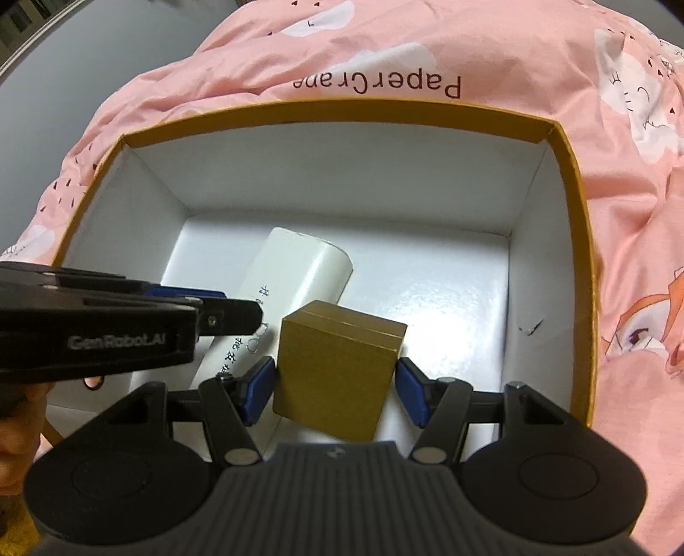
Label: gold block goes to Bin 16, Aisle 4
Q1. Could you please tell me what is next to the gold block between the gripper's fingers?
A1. A white object with a rounded end is next to the gold block.

Q2. Can you estimate how far the white box located at [295, 291] is from the gold cube box located at [338, 368]? (in inches) No need to be exact.
A2. 3

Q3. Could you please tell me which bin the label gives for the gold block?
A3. The label says the gold block goes to Bin 16.

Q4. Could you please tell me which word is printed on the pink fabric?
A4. PaperCrane

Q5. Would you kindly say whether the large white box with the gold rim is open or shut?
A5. The large white box is open.

